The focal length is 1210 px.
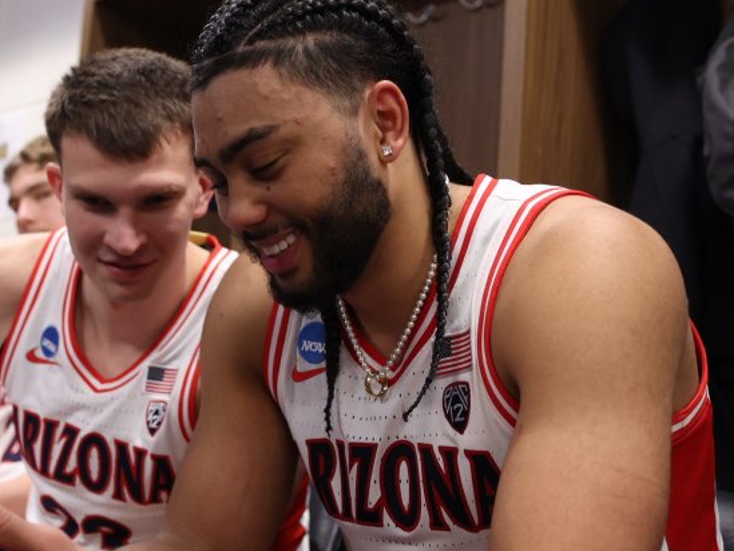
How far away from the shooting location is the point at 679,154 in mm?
2077

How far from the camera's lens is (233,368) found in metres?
1.36

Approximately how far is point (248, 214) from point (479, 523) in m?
0.37

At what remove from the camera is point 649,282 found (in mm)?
1066

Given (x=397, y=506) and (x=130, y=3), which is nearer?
(x=397, y=506)

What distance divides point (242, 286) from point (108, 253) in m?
0.28

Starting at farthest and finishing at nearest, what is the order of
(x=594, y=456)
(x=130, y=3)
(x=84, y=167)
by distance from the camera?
(x=130, y=3), (x=84, y=167), (x=594, y=456)

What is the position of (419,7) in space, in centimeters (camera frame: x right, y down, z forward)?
(12, -62, 276)

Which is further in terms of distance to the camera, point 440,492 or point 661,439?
point 440,492

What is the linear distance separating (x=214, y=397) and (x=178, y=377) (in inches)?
10.1

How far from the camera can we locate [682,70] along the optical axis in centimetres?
214

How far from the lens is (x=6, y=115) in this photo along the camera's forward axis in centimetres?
354

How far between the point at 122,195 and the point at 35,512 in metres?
0.49

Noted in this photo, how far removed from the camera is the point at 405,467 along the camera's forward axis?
1197mm

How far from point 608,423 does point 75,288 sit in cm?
98

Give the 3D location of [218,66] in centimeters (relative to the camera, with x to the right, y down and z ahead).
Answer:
(-15, -21, 121)

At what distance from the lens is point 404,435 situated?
1.19 metres

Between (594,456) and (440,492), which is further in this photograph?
(440,492)

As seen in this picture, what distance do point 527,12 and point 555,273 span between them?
114 cm

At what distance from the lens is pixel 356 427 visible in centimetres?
123

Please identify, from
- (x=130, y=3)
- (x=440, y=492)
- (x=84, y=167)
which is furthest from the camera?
(x=130, y=3)

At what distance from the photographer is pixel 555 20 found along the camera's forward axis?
217 cm

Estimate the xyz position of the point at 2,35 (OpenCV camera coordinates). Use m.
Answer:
(-1.13, -0.74, 3.64)
